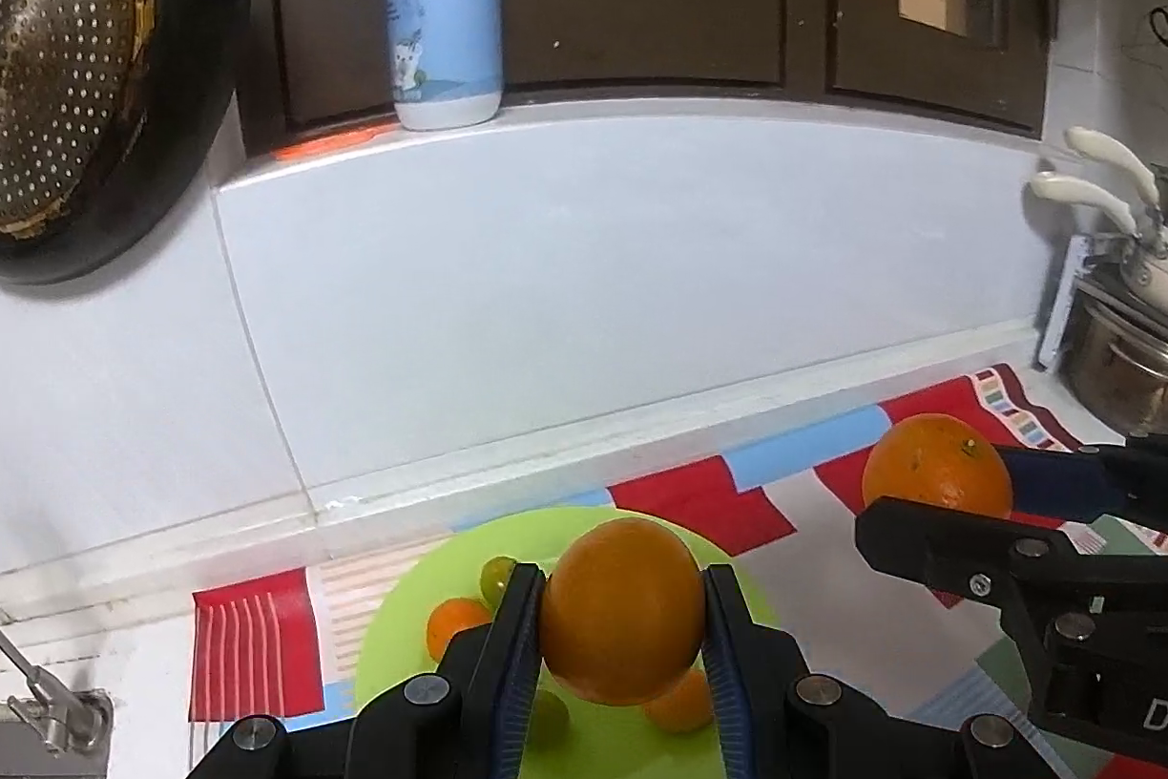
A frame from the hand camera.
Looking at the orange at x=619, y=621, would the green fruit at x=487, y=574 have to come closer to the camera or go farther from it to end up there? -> closer
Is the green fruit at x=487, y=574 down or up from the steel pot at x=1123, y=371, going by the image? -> down
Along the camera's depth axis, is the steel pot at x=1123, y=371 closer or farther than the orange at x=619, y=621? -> farther
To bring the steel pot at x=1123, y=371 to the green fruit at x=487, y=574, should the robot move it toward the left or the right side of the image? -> left
